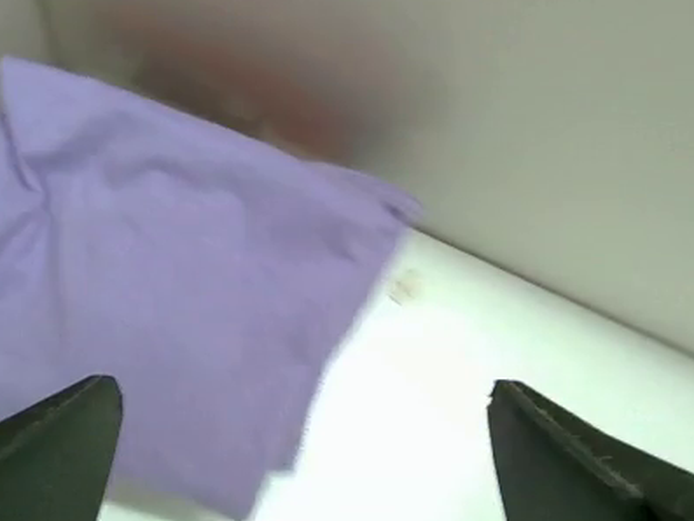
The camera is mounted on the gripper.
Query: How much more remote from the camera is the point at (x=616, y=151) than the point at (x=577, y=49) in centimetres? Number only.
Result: 5.8
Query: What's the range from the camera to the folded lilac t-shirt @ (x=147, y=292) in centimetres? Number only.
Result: 40.1
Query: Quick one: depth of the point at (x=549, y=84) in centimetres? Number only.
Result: 40.5
